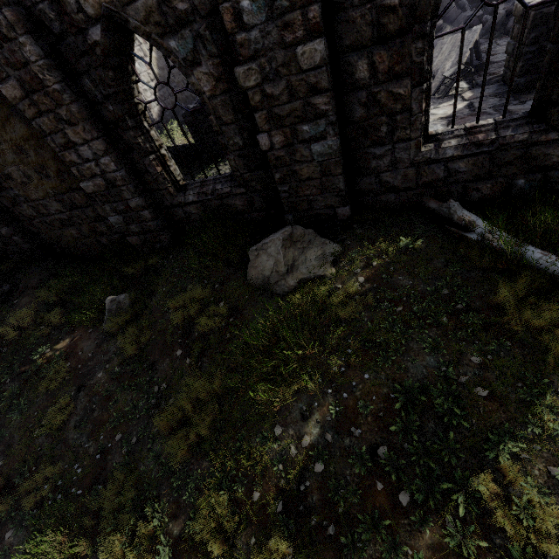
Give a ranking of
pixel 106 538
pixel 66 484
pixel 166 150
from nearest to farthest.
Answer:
pixel 106 538 < pixel 66 484 < pixel 166 150

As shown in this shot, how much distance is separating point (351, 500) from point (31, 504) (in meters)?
5.14

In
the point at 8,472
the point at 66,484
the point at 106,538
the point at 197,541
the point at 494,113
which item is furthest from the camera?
the point at 494,113

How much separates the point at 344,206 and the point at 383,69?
2.19 meters

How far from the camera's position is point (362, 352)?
3.89 meters

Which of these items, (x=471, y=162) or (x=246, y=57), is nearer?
(x=246, y=57)

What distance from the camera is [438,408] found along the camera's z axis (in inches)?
122

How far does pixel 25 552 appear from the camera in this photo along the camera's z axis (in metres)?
3.78

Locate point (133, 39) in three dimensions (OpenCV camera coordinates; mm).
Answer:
(-2552, -4182, 4875)

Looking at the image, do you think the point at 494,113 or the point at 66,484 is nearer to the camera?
the point at 66,484

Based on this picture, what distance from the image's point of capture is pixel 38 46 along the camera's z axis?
471 centimetres

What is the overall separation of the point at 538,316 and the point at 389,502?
289cm

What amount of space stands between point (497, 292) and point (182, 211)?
6.53m

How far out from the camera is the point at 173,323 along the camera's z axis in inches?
211

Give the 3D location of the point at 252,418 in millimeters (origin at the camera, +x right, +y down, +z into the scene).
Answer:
(-350, 1829, 3670)

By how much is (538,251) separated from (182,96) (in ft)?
62.3

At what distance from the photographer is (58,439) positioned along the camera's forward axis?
507 cm

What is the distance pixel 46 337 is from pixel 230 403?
595 cm

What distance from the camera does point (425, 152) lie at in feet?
16.1

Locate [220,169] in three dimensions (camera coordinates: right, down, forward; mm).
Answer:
(-2101, -3907, 9961)

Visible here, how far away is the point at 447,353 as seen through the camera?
11.4 feet

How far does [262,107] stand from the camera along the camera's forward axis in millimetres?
4547

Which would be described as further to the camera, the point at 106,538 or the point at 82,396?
the point at 82,396
